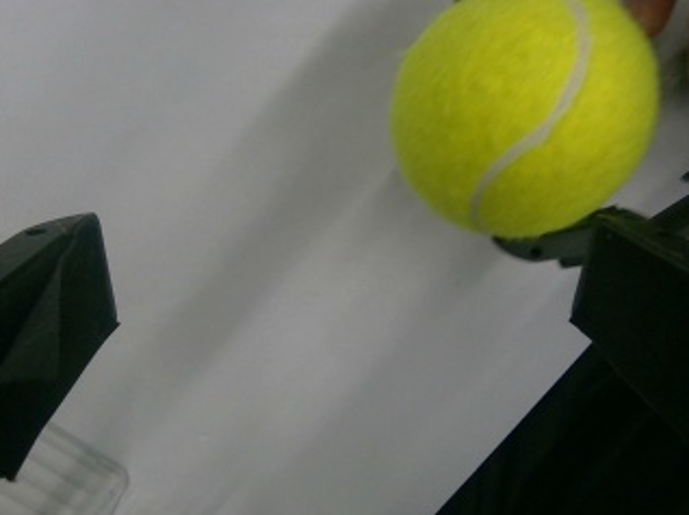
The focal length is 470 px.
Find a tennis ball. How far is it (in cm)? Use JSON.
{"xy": [525, 107], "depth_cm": 10.4}
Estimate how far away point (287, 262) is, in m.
0.202
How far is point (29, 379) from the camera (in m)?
0.066
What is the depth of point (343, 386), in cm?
21.4
